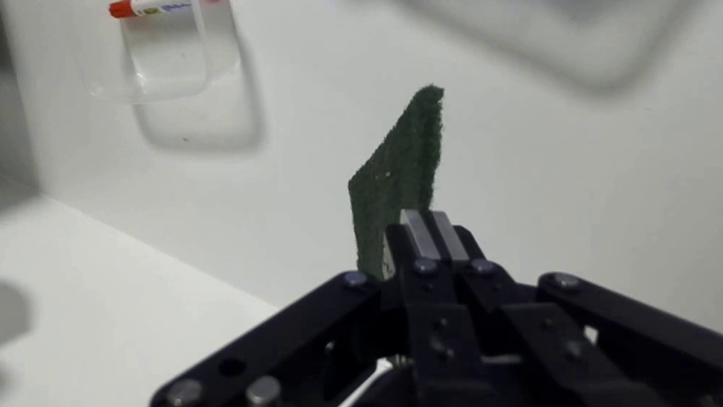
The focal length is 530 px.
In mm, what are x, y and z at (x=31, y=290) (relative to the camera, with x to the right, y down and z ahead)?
(-357, 94, 555)

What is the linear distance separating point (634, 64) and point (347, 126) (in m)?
0.206

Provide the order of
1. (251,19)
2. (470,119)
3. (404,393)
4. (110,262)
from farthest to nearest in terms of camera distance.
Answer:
(110,262) → (251,19) → (470,119) → (404,393)

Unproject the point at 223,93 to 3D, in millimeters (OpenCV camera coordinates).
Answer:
(-127, -101, 475)

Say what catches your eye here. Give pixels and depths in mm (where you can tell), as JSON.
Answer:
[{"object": "bowl", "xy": [179, 75], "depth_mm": 493}, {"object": "fabric", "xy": [400, 180]}]

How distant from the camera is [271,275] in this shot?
0.544 m

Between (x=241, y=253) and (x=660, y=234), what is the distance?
1.253 ft

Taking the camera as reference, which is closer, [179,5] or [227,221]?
[179,5]

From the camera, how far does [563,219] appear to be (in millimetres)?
379

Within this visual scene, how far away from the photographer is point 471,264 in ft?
0.440

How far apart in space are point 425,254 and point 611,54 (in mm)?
246

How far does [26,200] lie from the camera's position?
2.266ft

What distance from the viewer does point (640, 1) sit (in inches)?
11.95

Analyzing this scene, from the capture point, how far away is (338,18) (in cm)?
39.0

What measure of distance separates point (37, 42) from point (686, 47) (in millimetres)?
627

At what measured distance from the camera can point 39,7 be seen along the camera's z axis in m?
0.552

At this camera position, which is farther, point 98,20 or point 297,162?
point 98,20

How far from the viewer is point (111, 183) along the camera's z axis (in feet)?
2.029
